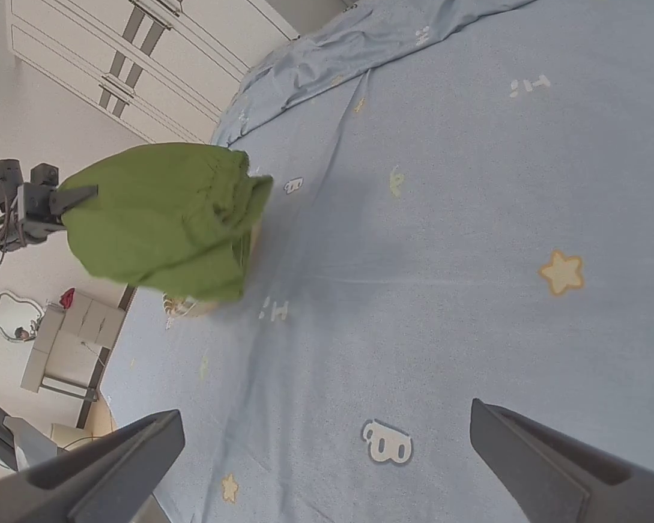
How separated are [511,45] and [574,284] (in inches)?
14.13

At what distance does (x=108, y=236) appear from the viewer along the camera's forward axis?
0.965ft

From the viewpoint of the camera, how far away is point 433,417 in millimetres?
229

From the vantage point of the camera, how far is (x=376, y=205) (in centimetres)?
38.8

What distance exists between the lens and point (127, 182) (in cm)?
31.9

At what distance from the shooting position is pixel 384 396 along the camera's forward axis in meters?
0.267

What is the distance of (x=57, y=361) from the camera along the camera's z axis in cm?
237.6

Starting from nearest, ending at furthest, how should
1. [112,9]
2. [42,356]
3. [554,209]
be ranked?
1. [554,209]
2. [112,9]
3. [42,356]

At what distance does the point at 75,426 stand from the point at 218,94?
11.278 feet

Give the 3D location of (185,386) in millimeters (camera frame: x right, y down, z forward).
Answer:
(-253, 224, 504)

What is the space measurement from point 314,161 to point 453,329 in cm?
40.0

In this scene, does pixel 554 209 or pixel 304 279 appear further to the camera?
pixel 304 279

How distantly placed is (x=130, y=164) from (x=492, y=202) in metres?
0.414

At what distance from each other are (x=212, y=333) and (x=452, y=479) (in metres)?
0.439

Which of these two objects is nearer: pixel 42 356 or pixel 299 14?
pixel 299 14

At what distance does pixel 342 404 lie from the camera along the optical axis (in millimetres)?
291

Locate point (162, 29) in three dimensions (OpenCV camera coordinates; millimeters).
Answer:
(-770, -1098, 1144)

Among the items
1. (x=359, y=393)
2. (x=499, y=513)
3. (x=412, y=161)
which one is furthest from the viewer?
(x=412, y=161)

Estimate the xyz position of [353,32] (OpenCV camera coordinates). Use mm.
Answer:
(60, -497, 585)

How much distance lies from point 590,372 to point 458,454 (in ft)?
0.367

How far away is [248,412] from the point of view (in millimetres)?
370

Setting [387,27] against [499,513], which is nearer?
[499,513]

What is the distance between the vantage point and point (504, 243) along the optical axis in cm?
25.5
